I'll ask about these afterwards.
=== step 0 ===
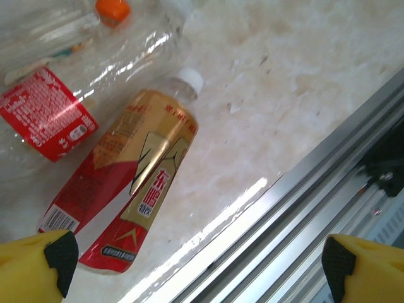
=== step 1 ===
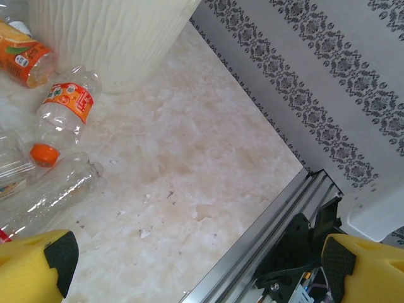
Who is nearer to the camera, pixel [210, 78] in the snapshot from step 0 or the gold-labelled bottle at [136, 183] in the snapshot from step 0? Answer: gold-labelled bottle at [136, 183] in the snapshot from step 0
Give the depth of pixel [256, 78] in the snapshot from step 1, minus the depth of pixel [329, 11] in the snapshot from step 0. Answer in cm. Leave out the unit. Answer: 38.3
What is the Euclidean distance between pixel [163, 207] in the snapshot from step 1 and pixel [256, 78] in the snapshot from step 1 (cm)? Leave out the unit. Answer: 51.4
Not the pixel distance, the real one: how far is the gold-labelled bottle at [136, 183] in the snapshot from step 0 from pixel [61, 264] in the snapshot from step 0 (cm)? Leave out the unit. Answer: 9.5
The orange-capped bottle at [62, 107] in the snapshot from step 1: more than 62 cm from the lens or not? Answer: no
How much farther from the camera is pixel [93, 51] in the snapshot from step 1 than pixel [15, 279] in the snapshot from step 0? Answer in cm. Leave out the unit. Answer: 28.5
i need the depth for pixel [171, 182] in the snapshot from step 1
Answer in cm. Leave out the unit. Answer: 41.1
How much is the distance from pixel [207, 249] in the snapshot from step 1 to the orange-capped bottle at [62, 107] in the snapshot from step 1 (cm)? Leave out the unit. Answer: 28.8
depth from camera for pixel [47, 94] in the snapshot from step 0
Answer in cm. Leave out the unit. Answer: 17.4
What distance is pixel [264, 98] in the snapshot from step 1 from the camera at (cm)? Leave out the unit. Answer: 73.4
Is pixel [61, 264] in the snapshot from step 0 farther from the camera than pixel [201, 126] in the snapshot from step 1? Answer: no
